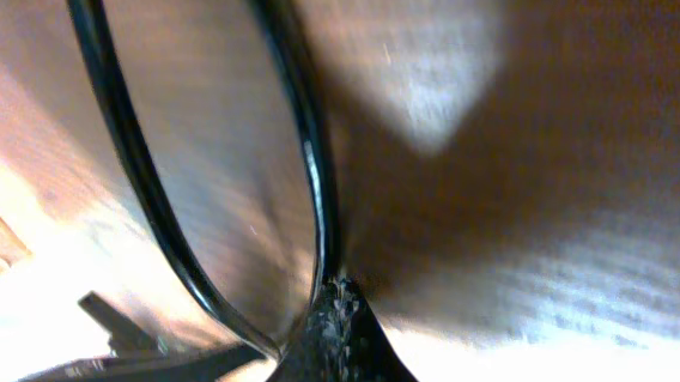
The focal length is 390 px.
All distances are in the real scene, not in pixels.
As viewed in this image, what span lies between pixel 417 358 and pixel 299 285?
1.45 inches

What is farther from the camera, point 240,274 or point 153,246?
point 153,246

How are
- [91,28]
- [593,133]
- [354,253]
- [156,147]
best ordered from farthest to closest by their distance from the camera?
[156,147] > [354,253] > [91,28] > [593,133]

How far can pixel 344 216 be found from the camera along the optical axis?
0.264 ft

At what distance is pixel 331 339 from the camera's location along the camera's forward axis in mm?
71

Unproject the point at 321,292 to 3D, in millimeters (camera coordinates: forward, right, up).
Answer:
(91, -4, -24)

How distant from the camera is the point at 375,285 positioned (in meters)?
0.088

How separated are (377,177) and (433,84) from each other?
0.021 m

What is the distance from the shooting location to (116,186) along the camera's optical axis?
0.540 ft

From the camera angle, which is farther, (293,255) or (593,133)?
(293,255)

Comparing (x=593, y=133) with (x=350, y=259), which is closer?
(x=593, y=133)

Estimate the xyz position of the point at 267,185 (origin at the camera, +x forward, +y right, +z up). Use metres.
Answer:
(0.091, -0.017, 0.001)

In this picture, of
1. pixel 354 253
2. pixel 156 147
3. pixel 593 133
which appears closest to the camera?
pixel 593 133

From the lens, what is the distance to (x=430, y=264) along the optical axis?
0.073m

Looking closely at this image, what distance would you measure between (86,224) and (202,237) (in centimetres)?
16.8

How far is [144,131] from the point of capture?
0.377ft

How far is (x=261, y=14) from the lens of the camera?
0.062 meters

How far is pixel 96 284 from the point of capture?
1.384 ft

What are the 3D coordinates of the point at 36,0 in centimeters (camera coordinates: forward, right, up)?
(10.9, -8.7, 5.5)

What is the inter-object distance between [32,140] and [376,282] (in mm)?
221

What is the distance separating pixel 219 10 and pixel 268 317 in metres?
0.109

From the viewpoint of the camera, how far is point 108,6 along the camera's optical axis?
0.087 m

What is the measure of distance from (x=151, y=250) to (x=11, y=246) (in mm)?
650
